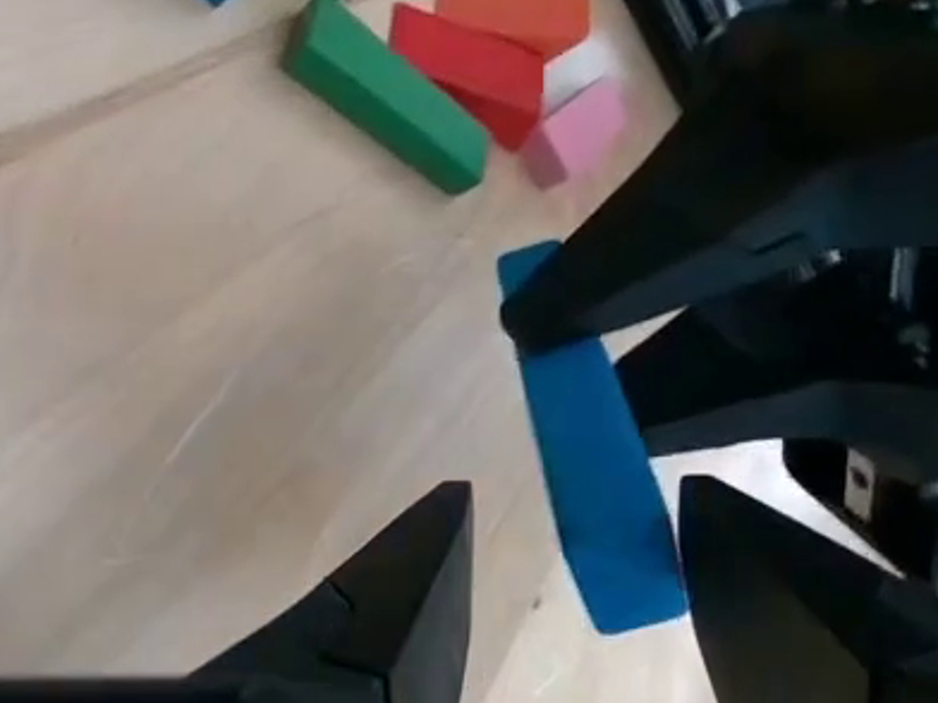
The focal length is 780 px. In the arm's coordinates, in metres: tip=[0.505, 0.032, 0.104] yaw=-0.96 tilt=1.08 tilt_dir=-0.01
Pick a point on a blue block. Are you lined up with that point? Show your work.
Blue block: at (599, 479)
Where the gripper would land if lowered straight down: (565, 505)
Offset right in the image ≈ 0.001 m
Offset up in the image ≈ 0.003 m
Image right, in the arm's axes = (cos(yaw), sin(yaw)) = (cos(-0.96), sin(-0.96)) = (0.574, -0.819)
Image up, in the arm's axes = (-sin(yaw), cos(yaw)) = (0.819, 0.574)
Move = offset right × image right + offset up × image up = 0.001 × (0.574, -0.819) + 0.003 × (0.819, 0.574) = (0.003, 0.001) m
Target = tip + move = (0.505, 0.032) + (0.003, 0.001) = (0.508, 0.033) m
Distance to move = √(0.003² + 0.001²) = 0.003 m
Lined up (within 0.02 m)? 0.003 < 0.02, so yes
